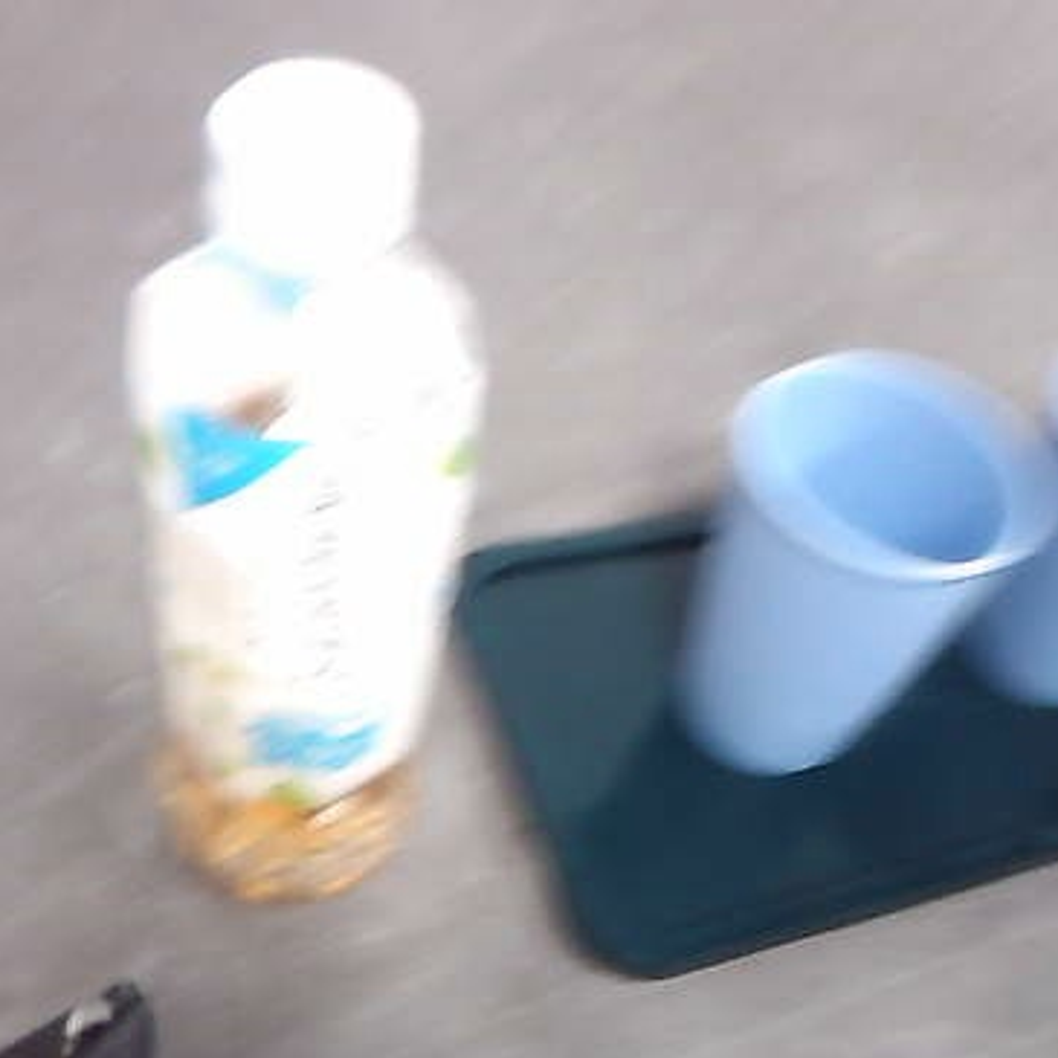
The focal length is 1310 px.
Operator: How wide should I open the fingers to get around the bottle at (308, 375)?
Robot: roughly 6.4 cm
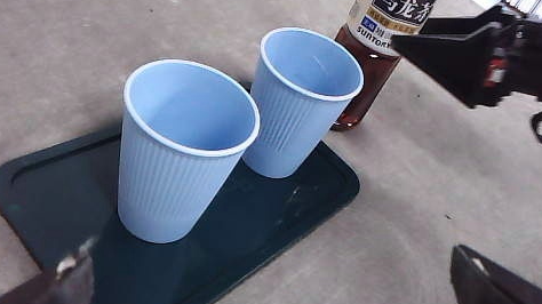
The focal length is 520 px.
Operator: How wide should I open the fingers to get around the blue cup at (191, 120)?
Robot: roughly 7.4 cm
